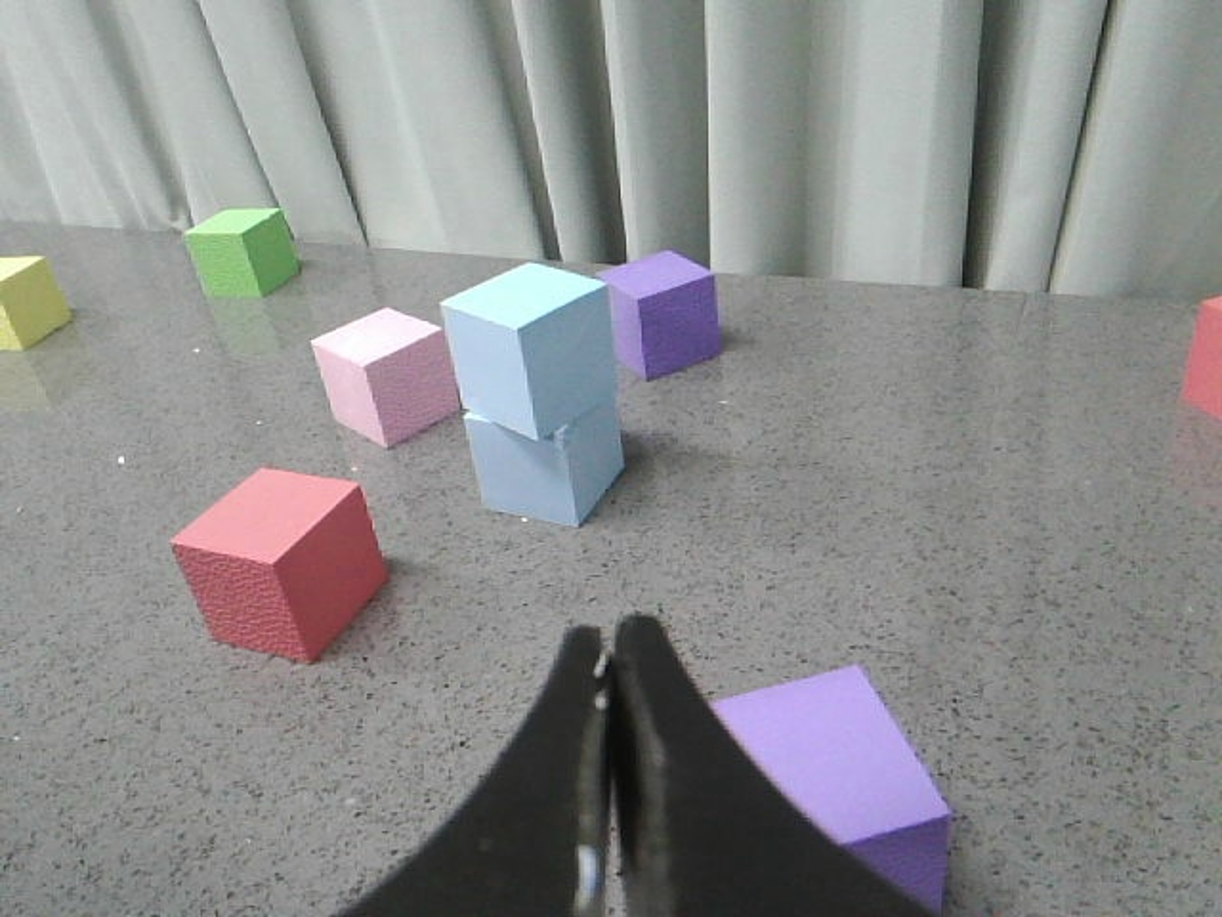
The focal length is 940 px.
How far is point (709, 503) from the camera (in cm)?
50.4
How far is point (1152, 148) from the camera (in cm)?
60.3
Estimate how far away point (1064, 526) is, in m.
0.456
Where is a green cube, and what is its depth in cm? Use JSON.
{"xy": [243, 256], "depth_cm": 81.9}
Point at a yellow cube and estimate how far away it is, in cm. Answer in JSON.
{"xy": [31, 300], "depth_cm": 80.4}
